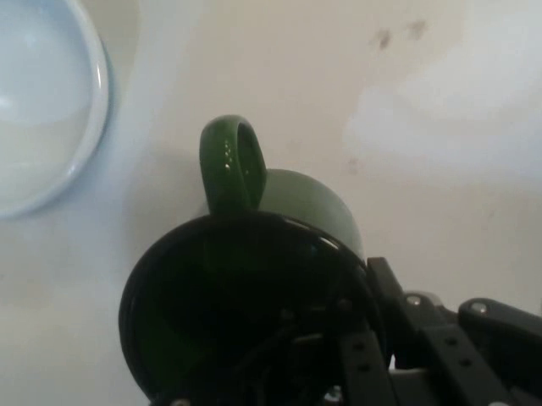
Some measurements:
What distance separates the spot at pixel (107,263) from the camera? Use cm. About 33.7 centimeters.
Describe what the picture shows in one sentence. A robot gripper is at a dark green mug above a pale surface, with part of a round white dish visible in the upper left corner.
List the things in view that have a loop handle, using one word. Mug
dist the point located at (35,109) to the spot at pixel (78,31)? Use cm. About 5.8 centimeters.
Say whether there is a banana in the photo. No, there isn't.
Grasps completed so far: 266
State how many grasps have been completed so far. 266 grasps
